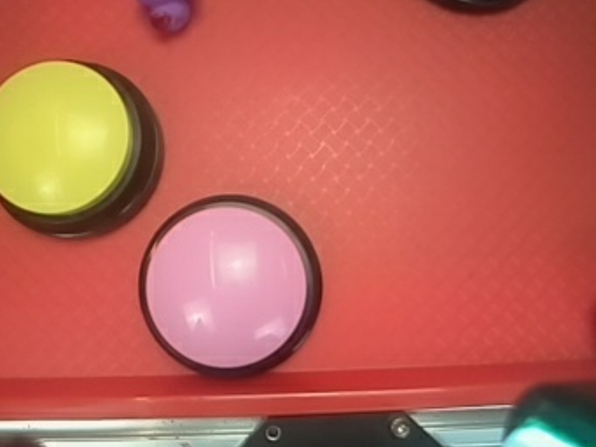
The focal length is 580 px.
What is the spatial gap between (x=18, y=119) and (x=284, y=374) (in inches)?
7.19

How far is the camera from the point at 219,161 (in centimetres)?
31.4

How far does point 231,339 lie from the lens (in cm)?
26.1

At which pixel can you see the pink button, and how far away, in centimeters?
(231,287), 26.3 centimeters

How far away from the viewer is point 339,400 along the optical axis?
28.1 centimetres

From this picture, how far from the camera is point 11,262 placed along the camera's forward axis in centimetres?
30.7

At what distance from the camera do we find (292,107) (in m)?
0.32

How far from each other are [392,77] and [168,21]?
0.12 meters

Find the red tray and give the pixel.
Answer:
[289,82]

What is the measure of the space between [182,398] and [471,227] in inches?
6.86

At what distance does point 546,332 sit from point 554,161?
93 mm

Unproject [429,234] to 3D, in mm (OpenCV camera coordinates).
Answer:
(69, 6, 306)

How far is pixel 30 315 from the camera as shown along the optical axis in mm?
303

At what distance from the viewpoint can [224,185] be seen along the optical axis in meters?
0.31

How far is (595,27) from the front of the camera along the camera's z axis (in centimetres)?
32.7

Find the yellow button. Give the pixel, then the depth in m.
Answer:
(60,140), 0.278 m

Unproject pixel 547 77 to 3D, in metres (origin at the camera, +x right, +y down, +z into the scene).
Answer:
(0.138, -0.081, 0.321)
